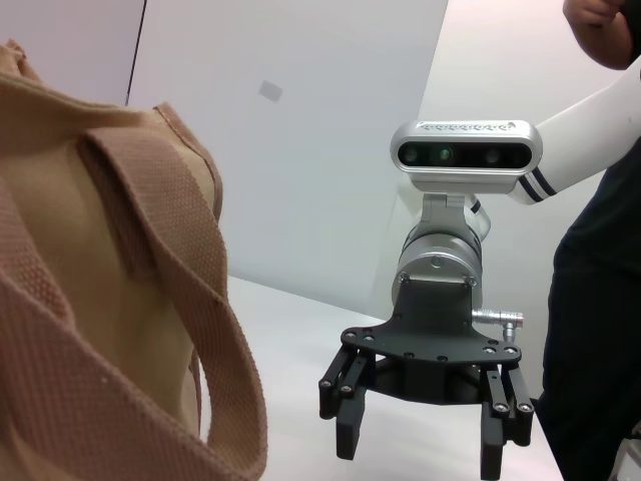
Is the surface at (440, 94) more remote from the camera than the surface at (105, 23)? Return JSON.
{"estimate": true}
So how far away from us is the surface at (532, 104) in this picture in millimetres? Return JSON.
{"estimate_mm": 1746}
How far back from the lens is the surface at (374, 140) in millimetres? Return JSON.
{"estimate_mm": 935}
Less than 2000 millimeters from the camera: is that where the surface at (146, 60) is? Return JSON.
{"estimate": true}
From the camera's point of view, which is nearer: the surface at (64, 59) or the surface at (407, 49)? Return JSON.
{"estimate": "surface at (64, 59)"}
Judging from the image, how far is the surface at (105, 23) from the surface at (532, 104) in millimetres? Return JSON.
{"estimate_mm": 1289}
